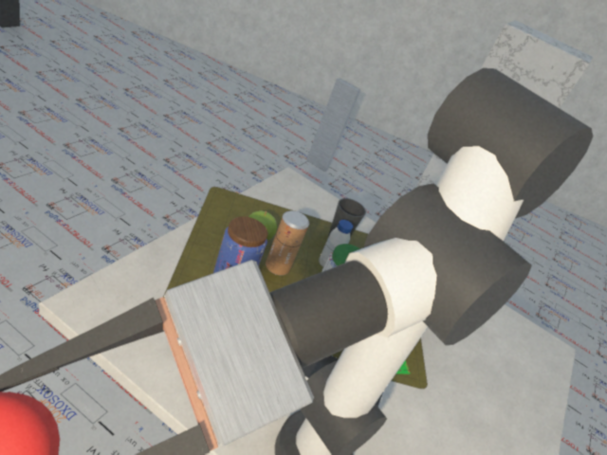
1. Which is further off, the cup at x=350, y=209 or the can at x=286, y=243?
I'd go with the cup.
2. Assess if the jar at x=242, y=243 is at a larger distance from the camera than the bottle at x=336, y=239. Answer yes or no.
no
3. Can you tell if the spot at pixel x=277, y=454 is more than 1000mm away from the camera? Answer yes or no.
no
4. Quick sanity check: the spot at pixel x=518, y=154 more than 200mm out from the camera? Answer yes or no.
yes
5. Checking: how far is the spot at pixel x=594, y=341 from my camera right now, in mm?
Depth: 2386mm.
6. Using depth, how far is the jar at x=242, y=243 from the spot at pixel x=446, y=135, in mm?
I get 528mm.
